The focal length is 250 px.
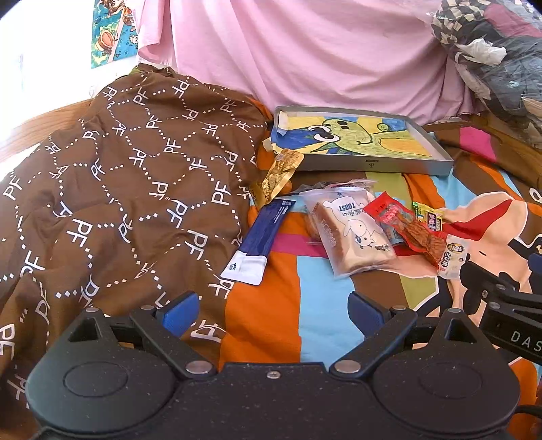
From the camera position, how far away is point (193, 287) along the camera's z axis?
0.831ft

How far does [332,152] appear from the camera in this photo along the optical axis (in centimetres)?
46.5

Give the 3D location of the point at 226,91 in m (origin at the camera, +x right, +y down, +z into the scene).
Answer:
(-0.105, -0.310, 0.485)

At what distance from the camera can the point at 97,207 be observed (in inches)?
9.69

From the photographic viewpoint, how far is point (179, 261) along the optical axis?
259 millimetres

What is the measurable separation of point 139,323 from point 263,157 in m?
0.428

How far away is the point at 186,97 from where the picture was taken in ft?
1.296

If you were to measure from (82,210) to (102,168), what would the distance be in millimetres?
115

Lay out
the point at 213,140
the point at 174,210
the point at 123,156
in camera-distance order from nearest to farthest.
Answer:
1. the point at 174,210
2. the point at 123,156
3. the point at 213,140

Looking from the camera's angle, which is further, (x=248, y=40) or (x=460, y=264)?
(x=248, y=40)

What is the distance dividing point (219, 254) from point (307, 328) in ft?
0.430

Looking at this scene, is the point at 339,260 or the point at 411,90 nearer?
the point at 339,260

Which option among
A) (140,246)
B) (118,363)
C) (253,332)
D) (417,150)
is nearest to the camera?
(118,363)

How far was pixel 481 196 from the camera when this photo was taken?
0.334 metres

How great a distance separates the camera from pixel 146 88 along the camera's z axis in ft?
1.188

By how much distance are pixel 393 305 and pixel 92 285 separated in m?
0.315

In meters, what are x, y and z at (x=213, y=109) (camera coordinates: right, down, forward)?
(-0.117, -0.240, 0.437)

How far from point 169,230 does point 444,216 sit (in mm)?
417

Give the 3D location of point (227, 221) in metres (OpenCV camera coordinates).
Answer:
(-0.060, -0.015, 0.325)

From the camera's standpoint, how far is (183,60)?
49.7cm

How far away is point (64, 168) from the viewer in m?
0.240

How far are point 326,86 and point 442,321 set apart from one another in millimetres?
626

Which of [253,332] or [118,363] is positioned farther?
[253,332]
